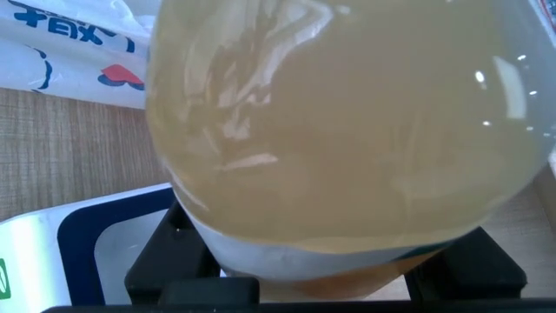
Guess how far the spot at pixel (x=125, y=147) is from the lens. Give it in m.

The estimated depth of the spot at pixel (x=125, y=147) from the camera is 0.208 m.

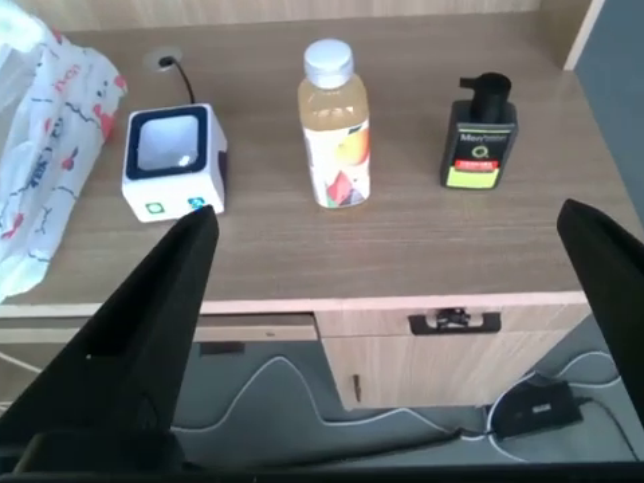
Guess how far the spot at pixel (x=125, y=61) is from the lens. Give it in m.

The estimated depth of the spot at pixel (x=125, y=61) from the camera is 0.657 m.

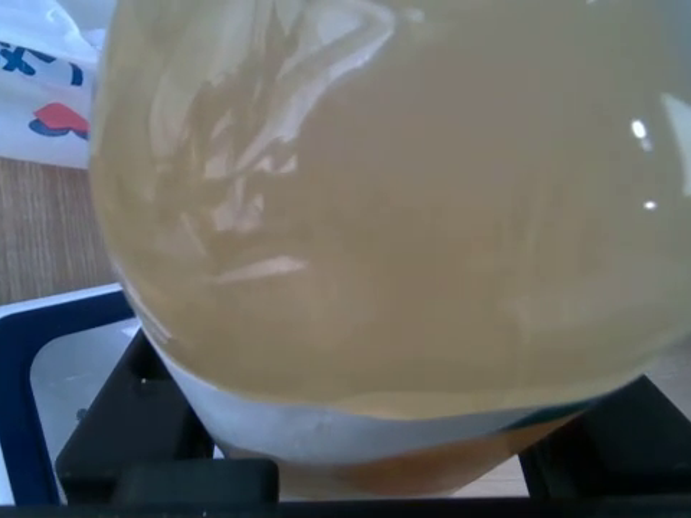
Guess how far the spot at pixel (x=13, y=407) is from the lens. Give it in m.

The estimated depth of the spot at pixel (x=13, y=407) from the camera is 0.137 m.

